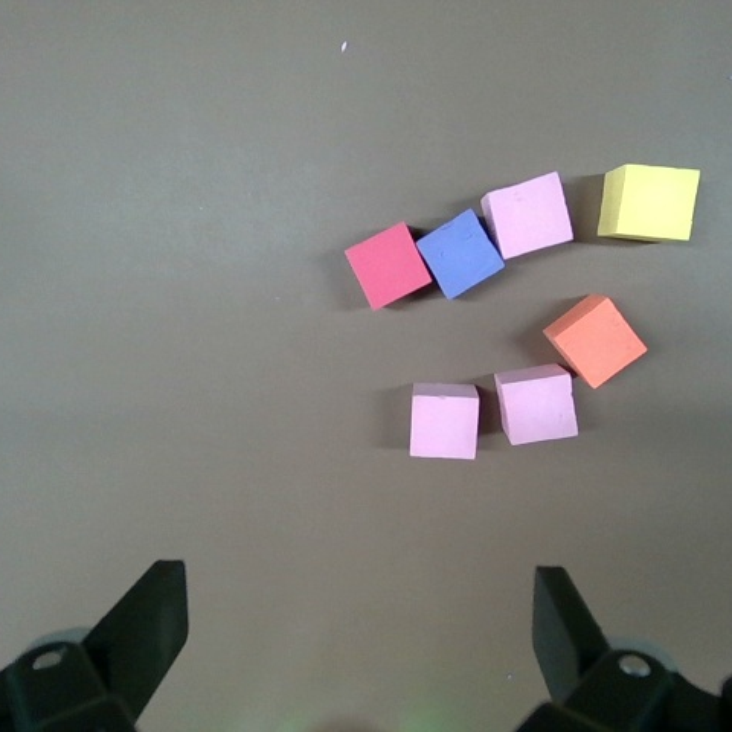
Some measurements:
(1) Suppose a gust pushed the yellow block located at 648,199 rightward in the camera's view. Would that bring it nearer to the purple block located at 534,395 side to side?
Solution: no
(2) Picture this frame reflected across its vertical center line. On which side of the red block located at 388,266, right or left, does the orange block located at 592,336 land?
Solution: left
(3) From the camera's viewpoint, would 'go right of the red block located at 388,266' be a good hint for finding the purple block located at 534,395?
Solution: yes
(4) If the aim is to nudge the yellow block located at 648,199 so it ends up nearer the pink block located at 446,407, should the gripper contact the yellow block located at 648,199 on its left or right side from the camera's perspective?
Solution: right
(5) Wiping the photo from its right edge toward its left edge, which gets reached sooner, the orange block located at 592,336 or the pink block located at 446,407?
Solution: the orange block
